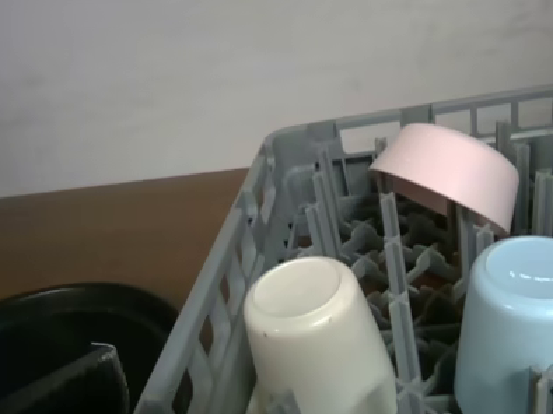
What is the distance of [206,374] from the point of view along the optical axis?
0.25 m

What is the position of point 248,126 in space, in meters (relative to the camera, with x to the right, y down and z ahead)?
(-0.037, -0.113, 0.650)

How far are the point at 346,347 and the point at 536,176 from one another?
23.7cm

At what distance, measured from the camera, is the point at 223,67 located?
2.019 feet

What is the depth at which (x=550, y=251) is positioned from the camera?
7.63 inches

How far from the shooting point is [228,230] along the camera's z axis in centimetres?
31.4

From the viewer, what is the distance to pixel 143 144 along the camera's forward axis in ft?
2.31

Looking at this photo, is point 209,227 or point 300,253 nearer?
point 300,253

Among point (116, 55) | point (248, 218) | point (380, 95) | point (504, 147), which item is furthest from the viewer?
point (116, 55)

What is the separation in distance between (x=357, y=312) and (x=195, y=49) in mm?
497

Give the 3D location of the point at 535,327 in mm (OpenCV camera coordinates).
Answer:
(103, 48, 168)

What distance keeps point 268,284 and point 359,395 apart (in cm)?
7.0

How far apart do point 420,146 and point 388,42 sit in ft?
0.93

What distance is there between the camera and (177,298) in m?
0.43

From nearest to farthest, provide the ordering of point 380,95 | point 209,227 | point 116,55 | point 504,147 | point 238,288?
point 238,288
point 504,147
point 209,227
point 380,95
point 116,55

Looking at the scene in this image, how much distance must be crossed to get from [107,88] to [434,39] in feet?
1.47

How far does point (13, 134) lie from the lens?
0.75 meters

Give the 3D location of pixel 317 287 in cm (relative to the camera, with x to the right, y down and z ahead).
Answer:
(2.0, 3.8, 21.4)

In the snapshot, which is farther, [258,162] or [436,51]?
[436,51]

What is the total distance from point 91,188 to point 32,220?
9.4 cm

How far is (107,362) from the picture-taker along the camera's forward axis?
0.09 m

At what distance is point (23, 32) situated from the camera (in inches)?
25.82

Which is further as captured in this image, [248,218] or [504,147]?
[504,147]
